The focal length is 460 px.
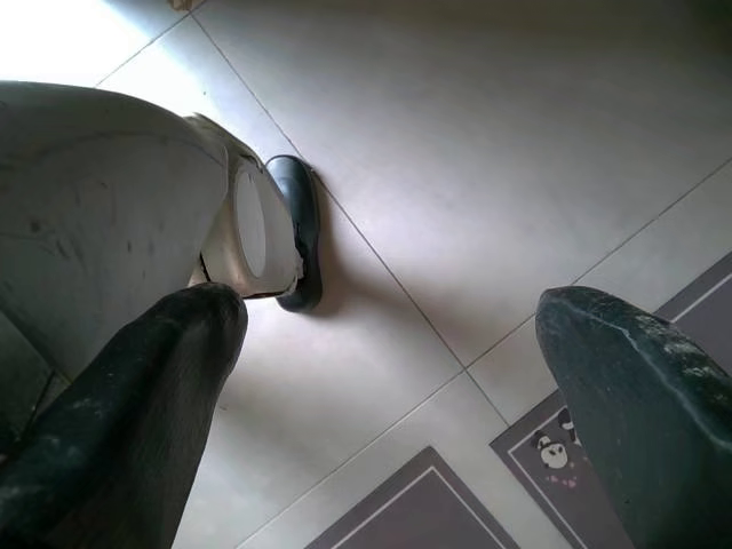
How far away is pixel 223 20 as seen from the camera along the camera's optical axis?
22.14 inches

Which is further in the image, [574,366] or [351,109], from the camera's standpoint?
[351,109]

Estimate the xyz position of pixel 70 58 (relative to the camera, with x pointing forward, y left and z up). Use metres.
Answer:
(0.560, 0.360, 0.259)

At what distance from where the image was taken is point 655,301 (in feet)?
2.078

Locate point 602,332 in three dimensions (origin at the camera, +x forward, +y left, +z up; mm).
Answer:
(75, -39, -10)

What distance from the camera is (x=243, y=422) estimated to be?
2.071 feet

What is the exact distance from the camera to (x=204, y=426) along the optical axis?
85 mm

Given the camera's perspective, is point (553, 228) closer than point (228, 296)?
No

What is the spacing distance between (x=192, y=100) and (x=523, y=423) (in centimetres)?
59.9

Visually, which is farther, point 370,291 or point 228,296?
point 370,291

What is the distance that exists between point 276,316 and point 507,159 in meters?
0.366

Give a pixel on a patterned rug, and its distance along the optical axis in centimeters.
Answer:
(548, 458), 61.6 centimeters

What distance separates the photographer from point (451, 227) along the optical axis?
609 millimetres

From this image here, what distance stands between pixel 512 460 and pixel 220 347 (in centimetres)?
62.4

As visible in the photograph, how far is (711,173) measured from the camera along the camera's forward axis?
62.0 cm

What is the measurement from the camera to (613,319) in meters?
0.074

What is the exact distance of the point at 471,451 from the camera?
0.644 meters
